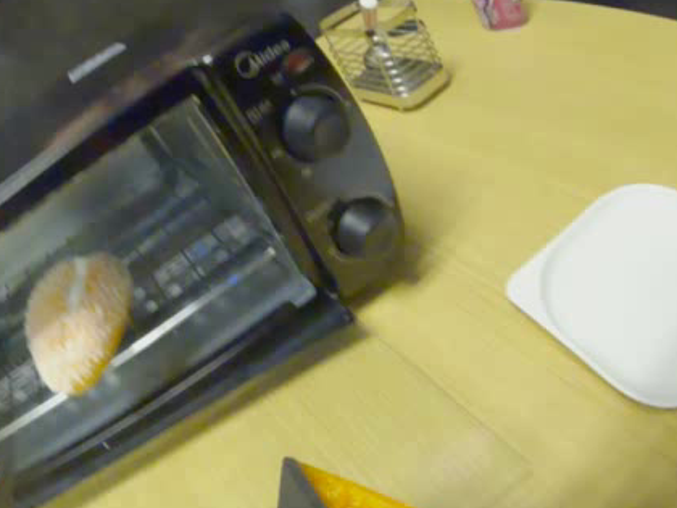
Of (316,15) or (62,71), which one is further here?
(316,15)

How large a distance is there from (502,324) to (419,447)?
0.09 metres

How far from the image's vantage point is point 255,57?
22.4 cm

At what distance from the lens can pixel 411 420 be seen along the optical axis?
0.27m

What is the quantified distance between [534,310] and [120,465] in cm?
27.4

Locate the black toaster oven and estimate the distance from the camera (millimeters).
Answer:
(303, 152), 252 millimeters

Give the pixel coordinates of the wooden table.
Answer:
(650,104)

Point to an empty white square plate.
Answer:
(642, 289)

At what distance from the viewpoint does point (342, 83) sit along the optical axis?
0.839ft

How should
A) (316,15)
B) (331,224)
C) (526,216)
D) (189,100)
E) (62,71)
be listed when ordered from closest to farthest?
(189,100) < (331,224) < (526,216) < (62,71) < (316,15)

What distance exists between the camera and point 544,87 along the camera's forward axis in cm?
46.7

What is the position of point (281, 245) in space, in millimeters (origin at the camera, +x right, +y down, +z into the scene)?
(-32, -5, 296)

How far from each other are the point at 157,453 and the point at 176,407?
44 millimetres

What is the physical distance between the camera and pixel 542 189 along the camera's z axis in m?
0.37

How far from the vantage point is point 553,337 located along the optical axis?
284 mm

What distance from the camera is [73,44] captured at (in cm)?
57.8

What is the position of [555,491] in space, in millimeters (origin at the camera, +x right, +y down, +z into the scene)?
(118, 124, 219)

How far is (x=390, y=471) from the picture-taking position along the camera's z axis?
25.3cm

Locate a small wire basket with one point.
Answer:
(395,58)

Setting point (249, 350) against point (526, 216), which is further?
point (526, 216)

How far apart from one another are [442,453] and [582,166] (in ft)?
0.86
